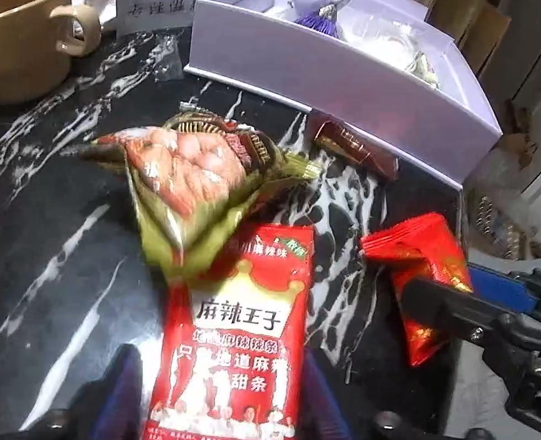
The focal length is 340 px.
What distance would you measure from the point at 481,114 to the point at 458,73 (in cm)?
9.7

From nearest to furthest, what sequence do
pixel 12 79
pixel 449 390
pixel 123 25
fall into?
pixel 449 390
pixel 12 79
pixel 123 25

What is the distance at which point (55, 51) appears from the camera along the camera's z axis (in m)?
0.17

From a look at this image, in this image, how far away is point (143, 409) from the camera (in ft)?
0.33

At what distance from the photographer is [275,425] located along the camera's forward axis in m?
0.10

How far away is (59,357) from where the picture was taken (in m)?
0.10

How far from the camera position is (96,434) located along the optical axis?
62 mm

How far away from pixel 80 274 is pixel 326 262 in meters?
0.11

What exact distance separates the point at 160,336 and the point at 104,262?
42mm

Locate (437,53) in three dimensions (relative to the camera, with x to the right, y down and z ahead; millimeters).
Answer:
(206, -204, 337)

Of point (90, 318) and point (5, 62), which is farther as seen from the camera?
point (5, 62)

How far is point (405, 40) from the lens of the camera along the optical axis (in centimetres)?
29.3

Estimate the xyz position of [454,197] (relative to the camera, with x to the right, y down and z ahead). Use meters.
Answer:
(0.136, -0.020, 0.223)

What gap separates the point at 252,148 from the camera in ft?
0.43

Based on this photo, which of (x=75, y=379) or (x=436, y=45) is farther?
(x=436, y=45)

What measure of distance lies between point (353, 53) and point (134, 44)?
182mm

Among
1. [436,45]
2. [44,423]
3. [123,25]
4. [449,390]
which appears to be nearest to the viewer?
[44,423]

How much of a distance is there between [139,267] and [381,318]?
0.11 metres

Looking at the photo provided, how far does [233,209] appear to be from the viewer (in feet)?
0.38

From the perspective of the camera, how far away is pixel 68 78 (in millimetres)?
205

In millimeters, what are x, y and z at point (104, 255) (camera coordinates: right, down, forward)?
(-72, 14, 134)

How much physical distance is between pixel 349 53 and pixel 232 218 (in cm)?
14.0

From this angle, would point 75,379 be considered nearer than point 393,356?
Yes
